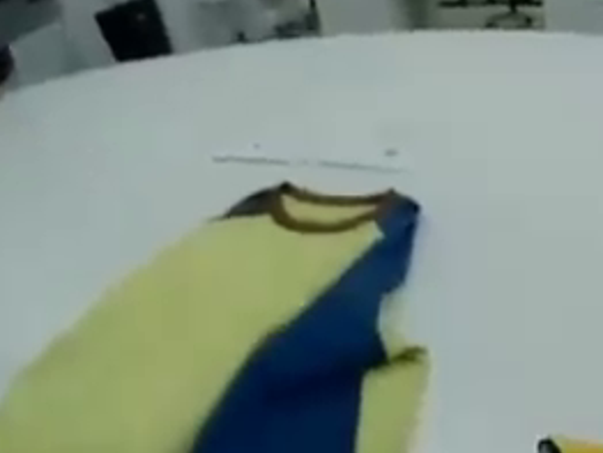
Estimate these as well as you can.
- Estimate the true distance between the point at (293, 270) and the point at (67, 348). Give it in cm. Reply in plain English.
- Going straight from the point at (293, 270) to the point at (67, 348) covers 21.7 cm.
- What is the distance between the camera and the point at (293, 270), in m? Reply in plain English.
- In camera coordinates, the point at (293, 270) has a depth of 0.430 m.
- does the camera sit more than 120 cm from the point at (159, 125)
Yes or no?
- no
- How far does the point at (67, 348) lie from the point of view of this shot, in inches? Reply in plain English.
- The camera sees the point at (67, 348) at a depth of 15.6 in.
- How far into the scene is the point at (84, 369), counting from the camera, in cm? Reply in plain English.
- In this image, the depth of the point at (84, 369) is roughly 36.7 cm.
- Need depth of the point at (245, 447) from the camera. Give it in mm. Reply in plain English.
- The camera sees the point at (245, 447) at a depth of 286 mm.
